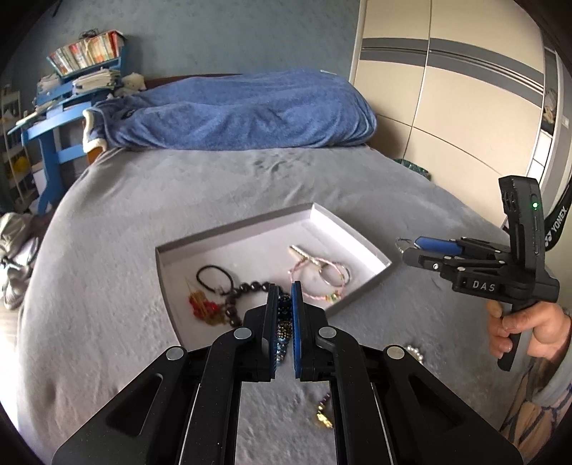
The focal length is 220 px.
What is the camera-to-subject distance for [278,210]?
0.38 metres

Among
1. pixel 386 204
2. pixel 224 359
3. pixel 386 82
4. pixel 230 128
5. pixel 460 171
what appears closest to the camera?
pixel 224 359

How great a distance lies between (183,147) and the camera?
76.7cm

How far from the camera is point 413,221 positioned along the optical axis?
0.49 m

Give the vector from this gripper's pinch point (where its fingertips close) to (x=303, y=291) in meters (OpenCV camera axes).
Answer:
(0.023, 0.038, 0.158)

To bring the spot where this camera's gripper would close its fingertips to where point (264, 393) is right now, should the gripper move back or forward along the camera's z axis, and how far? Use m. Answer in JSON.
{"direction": "forward", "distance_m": 0.045}

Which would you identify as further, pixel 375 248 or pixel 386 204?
pixel 386 204

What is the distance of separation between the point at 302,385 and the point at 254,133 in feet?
2.93

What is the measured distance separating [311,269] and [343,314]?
0.09 metres

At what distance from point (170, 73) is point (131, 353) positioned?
1689 millimetres

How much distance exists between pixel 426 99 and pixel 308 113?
95.9 cm

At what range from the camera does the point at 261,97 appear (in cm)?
90.2

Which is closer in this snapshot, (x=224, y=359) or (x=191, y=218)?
(x=224, y=359)

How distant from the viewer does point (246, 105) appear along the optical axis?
0.84 metres

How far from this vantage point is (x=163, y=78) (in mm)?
1054

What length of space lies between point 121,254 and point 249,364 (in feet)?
1.13

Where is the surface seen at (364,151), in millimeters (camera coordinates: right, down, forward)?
(384, -420, 979)

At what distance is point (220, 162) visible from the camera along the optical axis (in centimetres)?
65.8

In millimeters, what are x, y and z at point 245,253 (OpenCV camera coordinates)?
(-63, 25, 335)

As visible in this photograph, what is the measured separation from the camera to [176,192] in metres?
0.47

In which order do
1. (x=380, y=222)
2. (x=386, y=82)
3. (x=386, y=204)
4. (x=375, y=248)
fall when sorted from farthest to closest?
1. (x=386, y=82)
2. (x=386, y=204)
3. (x=380, y=222)
4. (x=375, y=248)

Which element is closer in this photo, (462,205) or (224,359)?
(224,359)

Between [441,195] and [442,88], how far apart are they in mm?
984

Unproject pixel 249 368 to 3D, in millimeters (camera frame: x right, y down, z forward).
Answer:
(-12, 45, 65)

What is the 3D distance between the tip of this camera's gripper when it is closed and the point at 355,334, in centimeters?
16.2

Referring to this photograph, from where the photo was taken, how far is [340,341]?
2.82 inches

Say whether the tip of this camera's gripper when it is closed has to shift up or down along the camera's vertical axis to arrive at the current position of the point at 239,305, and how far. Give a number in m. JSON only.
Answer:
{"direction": "down", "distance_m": 0.050}
